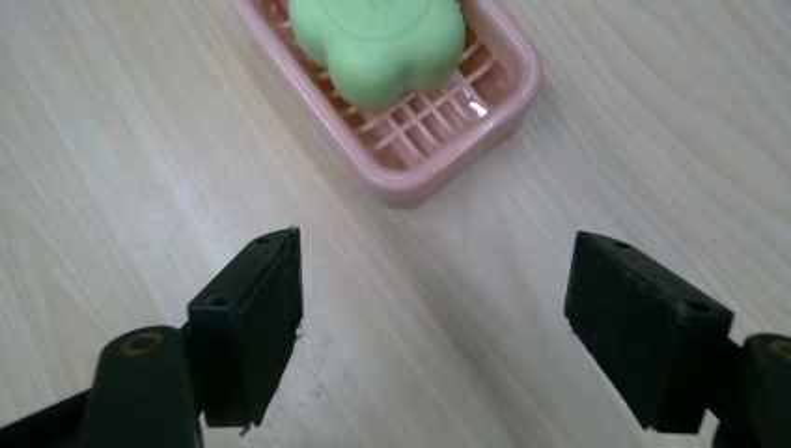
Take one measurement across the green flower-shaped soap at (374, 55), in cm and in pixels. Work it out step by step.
Actual size ≈ 5.6 cm
Edge pixels: (308, 55), (459, 55)
Size in pixels = 459 - 308 = 151 px
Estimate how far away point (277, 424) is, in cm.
17.6
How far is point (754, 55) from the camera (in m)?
0.186
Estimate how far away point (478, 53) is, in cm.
17.2
